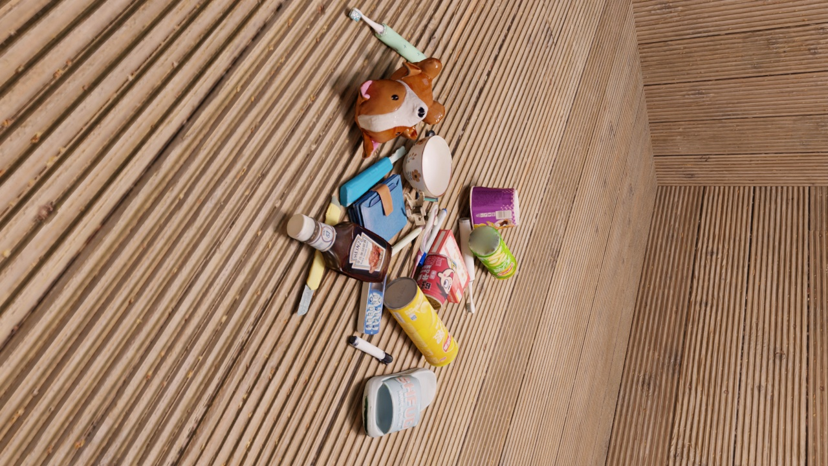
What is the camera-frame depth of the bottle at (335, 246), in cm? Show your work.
Edge pixels: (287, 223), (389, 266)
True size parallel to the image plane: about 16.6 cm
Apparent size = sqrt((389 - 287)^2 + (266 - 223)^2) = 111 px
Focal length: about 590 px
Depth = focal length * true size / apparent size = 590 * 16.6 / 111 = 88.2 cm
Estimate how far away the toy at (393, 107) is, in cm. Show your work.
Edge pixels: (355, 102), (441, 69)
True size parallel to the image plane: about 15.2 cm
Apparent size = sqrt((441 - 355)^2 + (102 - 69)^2) = 92 px
Depth = focal length * true size / apparent size = 590 * 15.2 / 92 = 97.5 cm
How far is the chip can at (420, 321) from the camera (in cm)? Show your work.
Edge pixels: (391, 281), (448, 364)
True size parallel to the image plane: about 18.8 cm
Apparent size = sqrt((448 - 391)^2 + (364 - 281)^2) = 101 px
Depth = focal length * true size / apparent size = 590 * 18.8 / 101 = 109.8 cm
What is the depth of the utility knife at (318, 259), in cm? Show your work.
Edge pixels: (338, 198), (300, 315)
True size parallel to the image plane: about 18.5 cm
Apparent size = sqrt((338 - 300)^2 + (315 - 198)^2) = 123 px
Depth = focal length * true size / apparent size = 590 * 18.5 / 123 = 88.7 cm
